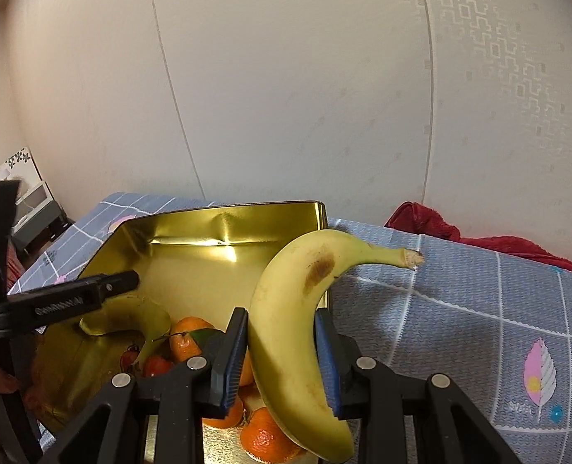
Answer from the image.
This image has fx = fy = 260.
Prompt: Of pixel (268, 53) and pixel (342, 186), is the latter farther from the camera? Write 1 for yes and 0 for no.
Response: 1

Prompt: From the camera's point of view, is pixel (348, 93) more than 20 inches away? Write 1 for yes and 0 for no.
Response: 0

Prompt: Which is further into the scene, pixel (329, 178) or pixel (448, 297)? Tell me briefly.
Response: Pixel (329, 178), by depth.

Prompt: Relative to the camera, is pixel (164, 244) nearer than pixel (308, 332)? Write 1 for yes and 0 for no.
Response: 0

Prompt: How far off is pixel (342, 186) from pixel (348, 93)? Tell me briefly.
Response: They're about 4.9 inches apart.

